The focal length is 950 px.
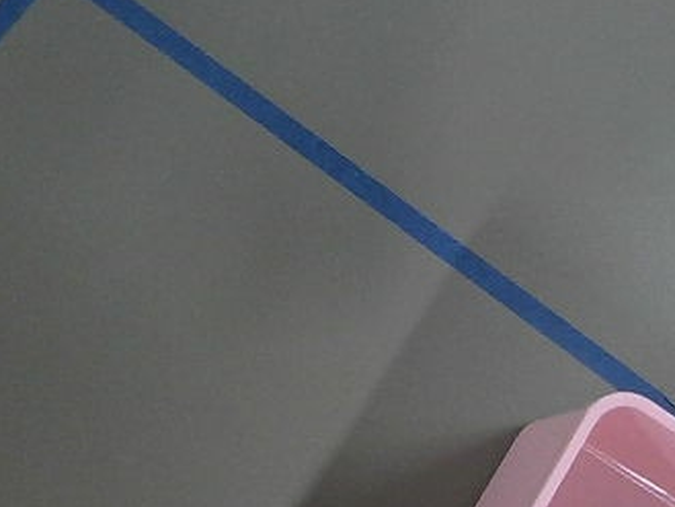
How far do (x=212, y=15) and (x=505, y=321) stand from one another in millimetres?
170

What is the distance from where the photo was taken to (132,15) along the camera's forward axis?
0.392 m

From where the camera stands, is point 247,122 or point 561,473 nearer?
point 561,473

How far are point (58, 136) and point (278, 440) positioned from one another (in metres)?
0.145

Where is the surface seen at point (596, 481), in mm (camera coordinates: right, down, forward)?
(104, 92, 371)

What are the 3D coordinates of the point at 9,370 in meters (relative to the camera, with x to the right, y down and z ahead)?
(-0.122, 0.044, 0.374)

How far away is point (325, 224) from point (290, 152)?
3.2 cm

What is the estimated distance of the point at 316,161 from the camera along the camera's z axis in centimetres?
38.8

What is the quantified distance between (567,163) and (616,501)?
14.1cm

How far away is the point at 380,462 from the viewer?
14.70 inches

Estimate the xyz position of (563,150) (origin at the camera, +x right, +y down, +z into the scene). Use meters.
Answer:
(0.094, -0.043, 0.392)

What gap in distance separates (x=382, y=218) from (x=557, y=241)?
0.239ft

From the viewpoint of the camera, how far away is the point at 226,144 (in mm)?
387

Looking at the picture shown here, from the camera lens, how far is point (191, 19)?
0.393 meters

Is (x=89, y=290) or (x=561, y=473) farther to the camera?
(x=89, y=290)

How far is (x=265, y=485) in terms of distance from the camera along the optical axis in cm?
37.1

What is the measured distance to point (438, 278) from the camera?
384 millimetres

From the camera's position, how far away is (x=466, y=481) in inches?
14.69

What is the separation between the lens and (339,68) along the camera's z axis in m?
0.393

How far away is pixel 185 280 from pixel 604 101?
18.7cm
